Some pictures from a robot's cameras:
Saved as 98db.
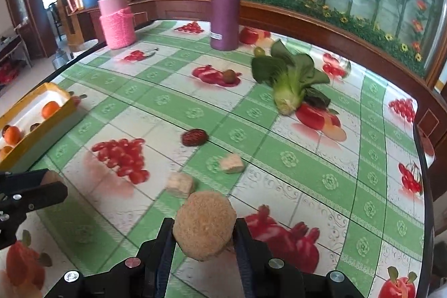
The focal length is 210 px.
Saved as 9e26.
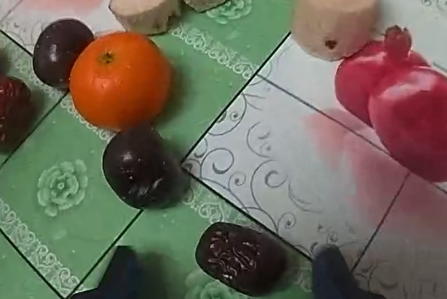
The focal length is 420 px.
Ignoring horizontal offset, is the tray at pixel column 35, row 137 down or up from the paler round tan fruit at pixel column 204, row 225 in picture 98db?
up

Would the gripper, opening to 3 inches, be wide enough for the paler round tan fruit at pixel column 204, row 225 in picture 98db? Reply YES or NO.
YES.

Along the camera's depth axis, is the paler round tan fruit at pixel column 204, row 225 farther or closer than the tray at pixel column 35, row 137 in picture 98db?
closer

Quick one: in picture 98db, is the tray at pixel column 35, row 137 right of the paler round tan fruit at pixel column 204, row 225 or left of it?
left

